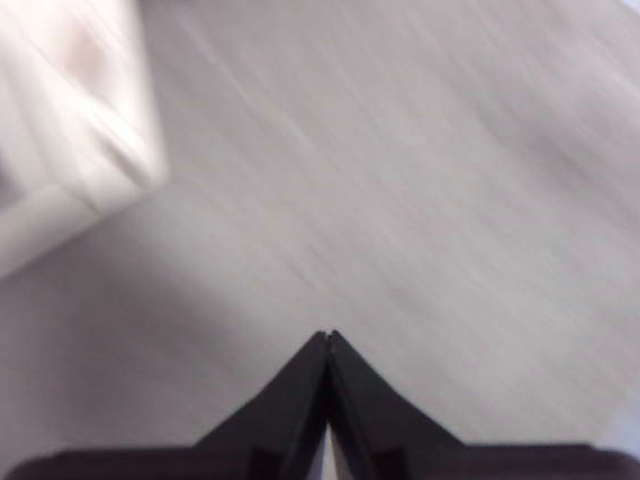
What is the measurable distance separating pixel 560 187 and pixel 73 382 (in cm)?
46.8

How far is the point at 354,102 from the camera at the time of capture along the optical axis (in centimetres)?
51.7

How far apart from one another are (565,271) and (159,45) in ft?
1.44

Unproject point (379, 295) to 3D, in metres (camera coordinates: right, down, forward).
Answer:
(0.049, 0.046, 0.420)

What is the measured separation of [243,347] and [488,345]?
0.651 feet

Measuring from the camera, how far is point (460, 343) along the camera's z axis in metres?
0.41

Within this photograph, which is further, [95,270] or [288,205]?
[288,205]

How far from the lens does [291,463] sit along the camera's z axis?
80mm

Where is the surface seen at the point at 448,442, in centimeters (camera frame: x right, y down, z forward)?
(2.0, 3.1, 7.9)

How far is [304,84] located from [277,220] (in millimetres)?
161

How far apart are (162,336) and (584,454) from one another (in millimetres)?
347

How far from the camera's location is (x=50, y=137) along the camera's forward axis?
318 millimetres

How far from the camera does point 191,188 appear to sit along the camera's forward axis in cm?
43.3

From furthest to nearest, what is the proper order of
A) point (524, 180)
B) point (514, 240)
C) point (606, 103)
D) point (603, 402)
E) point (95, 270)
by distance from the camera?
1. point (606, 103)
2. point (524, 180)
3. point (514, 240)
4. point (603, 402)
5. point (95, 270)

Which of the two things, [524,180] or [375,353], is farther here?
[524,180]

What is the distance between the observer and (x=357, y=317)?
1.336ft

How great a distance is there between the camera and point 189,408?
1.148ft

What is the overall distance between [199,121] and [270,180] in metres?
0.09

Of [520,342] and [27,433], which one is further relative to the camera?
[520,342]

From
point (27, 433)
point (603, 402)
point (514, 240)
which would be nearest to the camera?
point (27, 433)

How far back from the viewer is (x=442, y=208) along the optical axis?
47.6cm

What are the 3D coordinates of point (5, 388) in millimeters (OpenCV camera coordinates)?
(-204, 96, 334)

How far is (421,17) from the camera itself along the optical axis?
0.60 meters
